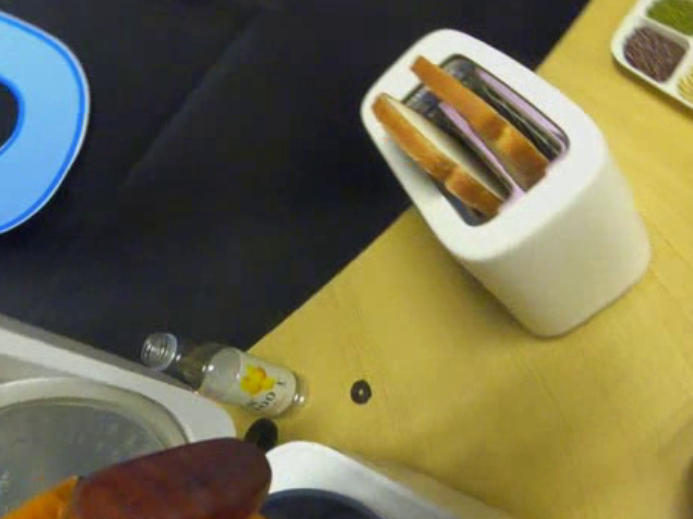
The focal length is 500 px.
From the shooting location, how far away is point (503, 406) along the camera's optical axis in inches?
15.51

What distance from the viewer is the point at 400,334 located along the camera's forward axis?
0.508 meters

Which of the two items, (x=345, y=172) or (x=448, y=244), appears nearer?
(x=448, y=244)

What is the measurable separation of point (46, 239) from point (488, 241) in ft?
1.498

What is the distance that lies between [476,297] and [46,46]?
19.40 inches

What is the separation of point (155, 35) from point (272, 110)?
5.93 inches

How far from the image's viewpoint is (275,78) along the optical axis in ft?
1.581

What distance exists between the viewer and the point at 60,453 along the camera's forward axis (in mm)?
217

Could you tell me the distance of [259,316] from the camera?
645 millimetres

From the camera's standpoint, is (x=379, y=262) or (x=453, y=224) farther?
(x=379, y=262)

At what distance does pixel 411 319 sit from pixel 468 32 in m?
0.374

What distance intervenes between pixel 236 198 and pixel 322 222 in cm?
11.5

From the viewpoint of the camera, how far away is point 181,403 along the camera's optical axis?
262 mm

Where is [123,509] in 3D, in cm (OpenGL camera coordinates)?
(-3.2, -4.8, -6.6)

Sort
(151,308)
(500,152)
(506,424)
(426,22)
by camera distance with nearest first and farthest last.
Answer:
(500,152)
(506,424)
(426,22)
(151,308)

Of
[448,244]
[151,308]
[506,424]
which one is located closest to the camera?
[448,244]

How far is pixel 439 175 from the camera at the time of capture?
30.7 cm

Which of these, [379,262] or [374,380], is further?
[379,262]

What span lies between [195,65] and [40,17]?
0.540ft

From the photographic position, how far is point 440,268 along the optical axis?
0.511 meters

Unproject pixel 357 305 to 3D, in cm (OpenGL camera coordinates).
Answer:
(1.5, -5.9, -57.2)

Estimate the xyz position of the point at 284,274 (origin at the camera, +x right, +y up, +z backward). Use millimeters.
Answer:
(-79, -22, -624)

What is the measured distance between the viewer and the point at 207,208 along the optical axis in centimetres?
53.8
